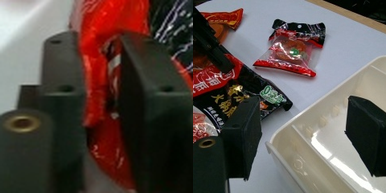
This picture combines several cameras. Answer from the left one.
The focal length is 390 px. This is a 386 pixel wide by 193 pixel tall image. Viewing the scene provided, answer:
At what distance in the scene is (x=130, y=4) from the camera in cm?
9.9

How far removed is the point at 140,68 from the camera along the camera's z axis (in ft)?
0.273

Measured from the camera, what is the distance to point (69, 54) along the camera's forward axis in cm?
9.3

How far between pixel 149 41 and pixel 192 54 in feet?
0.074

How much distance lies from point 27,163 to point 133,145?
2.8 cm

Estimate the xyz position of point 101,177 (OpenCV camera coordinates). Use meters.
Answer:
(0.001, 0.024, 0.115)

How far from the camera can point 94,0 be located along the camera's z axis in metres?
0.099

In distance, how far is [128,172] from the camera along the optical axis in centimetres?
9.3

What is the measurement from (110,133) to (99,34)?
25 millimetres

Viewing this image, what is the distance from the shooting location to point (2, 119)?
0.075 metres

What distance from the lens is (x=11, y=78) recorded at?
115 mm

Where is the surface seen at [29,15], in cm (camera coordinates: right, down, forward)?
(-2.2, -2.6, 12.3)

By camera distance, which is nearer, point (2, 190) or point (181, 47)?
point (2, 190)

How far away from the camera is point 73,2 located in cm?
12.9

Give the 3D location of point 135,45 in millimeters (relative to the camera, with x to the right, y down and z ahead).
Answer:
(9, -12, 92)

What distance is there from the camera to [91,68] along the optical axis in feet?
0.312

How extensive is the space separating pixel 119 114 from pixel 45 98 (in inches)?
0.87

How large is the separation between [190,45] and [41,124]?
0.188 feet

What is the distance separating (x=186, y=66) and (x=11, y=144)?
0.200ft
